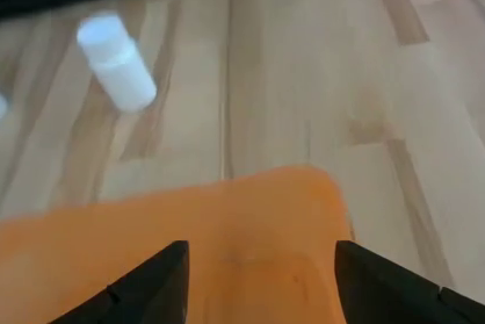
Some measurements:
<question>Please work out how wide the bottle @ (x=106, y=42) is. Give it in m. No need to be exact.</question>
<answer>~0.04 m</answer>
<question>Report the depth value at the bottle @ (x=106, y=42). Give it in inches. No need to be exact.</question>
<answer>~11 in</answer>
